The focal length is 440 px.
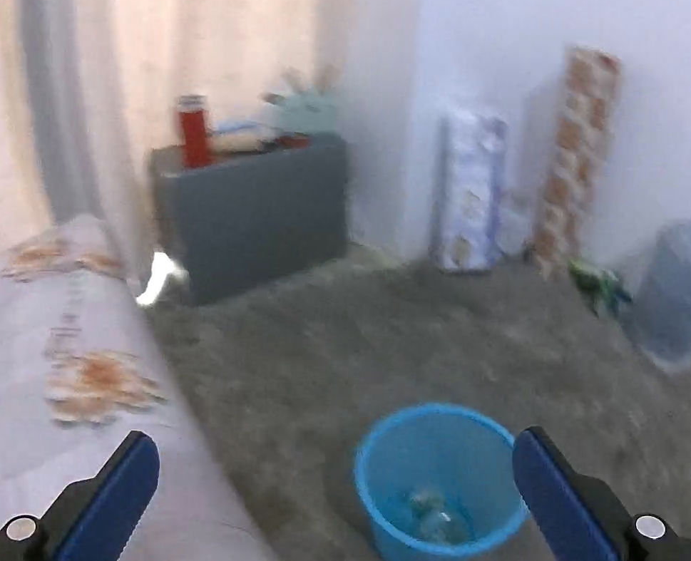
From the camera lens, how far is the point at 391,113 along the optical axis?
3.856 ft

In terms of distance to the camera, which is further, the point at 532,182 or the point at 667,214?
the point at 532,182

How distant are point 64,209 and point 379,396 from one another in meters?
0.911

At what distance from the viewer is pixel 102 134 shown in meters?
0.953

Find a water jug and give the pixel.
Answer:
[682, 282]

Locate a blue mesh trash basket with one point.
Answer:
(438, 503)

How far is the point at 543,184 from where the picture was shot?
1.319 metres

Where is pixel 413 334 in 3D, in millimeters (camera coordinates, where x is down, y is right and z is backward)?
(124, 158, -1018)

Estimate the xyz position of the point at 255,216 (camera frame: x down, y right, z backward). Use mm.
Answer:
(-169, -232, -1138)

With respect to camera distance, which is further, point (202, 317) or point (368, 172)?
point (368, 172)

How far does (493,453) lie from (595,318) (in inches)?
30.09

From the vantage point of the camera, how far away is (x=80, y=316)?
0.396 m

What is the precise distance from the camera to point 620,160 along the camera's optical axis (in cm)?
108.7

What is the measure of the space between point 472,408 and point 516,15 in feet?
3.829

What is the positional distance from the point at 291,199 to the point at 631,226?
0.989 meters

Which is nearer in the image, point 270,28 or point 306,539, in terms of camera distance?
point 306,539

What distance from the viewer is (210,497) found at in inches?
9.69

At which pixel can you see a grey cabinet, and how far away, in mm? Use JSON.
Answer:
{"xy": [254, 211], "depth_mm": 1135}

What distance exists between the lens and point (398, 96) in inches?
44.74

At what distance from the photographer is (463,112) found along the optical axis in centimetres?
113.2
